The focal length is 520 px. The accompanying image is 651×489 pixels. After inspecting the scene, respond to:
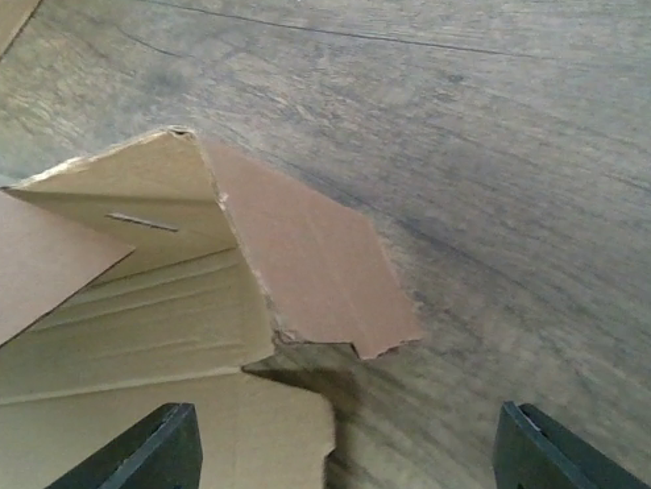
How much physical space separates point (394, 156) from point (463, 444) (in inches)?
4.24

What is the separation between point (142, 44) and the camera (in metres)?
0.33

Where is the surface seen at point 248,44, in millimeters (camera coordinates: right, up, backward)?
(-41, 107, -275)

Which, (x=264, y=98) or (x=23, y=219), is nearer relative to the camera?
(x=23, y=219)

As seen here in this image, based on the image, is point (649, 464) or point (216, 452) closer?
point (649, 464)

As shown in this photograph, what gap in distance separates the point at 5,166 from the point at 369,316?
310 millimetres

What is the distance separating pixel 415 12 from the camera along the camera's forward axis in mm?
227

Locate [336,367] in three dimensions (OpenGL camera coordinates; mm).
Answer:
(4, -42, -177)

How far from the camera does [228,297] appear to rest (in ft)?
0.70

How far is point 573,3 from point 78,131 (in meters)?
0.28

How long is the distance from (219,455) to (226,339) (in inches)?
1.69

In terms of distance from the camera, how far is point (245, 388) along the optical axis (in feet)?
0.63

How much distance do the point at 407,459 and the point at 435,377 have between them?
26 millimetres

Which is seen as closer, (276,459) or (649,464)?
(649,464)

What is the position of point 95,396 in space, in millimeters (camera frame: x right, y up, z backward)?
(-101, -66, -226)

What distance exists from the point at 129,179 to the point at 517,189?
4.78 inches

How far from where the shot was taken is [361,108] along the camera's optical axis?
0.22 metres

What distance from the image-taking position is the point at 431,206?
0.606 feet

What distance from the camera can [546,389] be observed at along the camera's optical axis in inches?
5.66

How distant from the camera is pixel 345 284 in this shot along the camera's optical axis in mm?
145

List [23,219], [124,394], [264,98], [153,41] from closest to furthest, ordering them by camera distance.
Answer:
[23,219] < [124,394] < [264,98] < [153,41]

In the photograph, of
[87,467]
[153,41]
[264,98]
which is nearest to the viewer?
[87,467]

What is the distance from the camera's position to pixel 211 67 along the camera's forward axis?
281 millimetres
